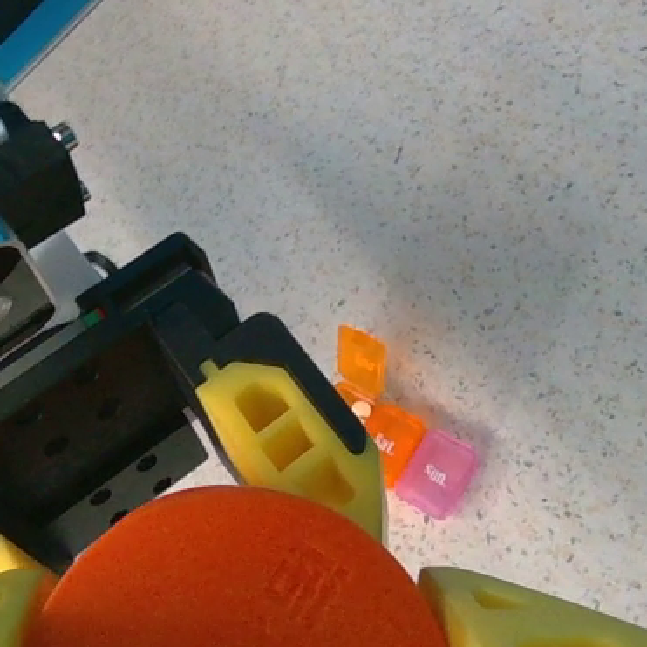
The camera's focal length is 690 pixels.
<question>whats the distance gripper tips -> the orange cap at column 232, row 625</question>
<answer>approx 19 millimeters</answer>
